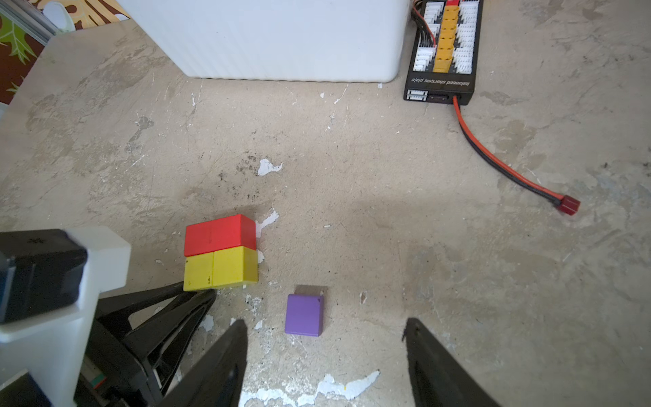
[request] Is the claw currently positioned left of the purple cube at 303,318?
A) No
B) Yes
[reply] A) No
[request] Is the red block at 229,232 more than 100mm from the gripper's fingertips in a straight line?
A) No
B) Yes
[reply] B) Yes
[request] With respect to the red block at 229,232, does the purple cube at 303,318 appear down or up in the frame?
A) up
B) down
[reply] B) down
